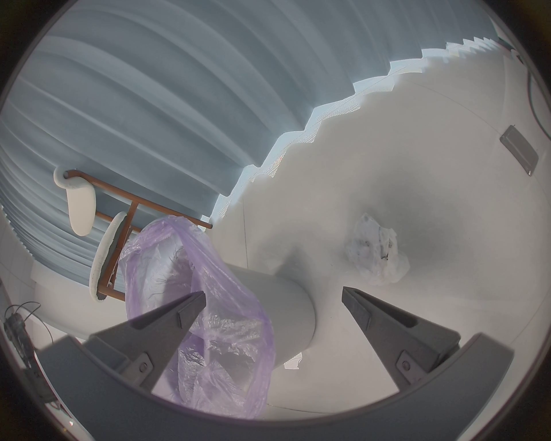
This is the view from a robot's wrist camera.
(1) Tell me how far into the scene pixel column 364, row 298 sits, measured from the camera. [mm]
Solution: about 72 mm
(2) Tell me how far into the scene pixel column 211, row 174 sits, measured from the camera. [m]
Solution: about 0.602 m
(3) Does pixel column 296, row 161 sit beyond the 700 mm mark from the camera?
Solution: no
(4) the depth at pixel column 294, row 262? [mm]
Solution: about 358 mm
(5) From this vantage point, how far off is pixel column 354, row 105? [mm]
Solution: about 417 mm
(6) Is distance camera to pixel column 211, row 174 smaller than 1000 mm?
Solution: yes
